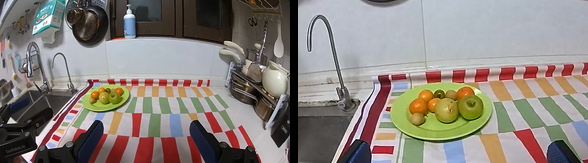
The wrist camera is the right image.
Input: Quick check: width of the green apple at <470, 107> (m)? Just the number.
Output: 0.051
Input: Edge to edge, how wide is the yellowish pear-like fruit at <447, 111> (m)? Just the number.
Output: 0.047
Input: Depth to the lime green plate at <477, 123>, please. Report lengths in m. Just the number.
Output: 0.413
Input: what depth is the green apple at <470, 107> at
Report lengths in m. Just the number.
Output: 0.412
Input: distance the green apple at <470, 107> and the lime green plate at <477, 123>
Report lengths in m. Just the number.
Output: 0.034
